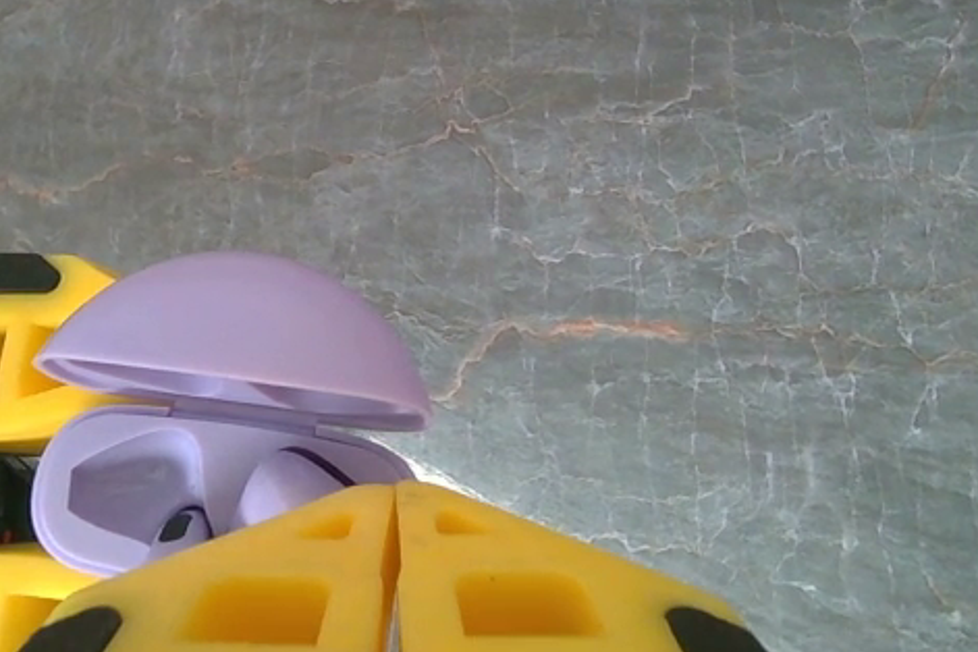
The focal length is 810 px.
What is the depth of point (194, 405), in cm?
10.2
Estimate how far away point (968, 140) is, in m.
0.276
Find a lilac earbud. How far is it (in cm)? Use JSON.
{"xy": [291, 478], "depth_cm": 9.8}
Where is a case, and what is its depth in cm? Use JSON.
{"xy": [233, 356], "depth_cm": 9.1}
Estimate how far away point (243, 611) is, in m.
0.072
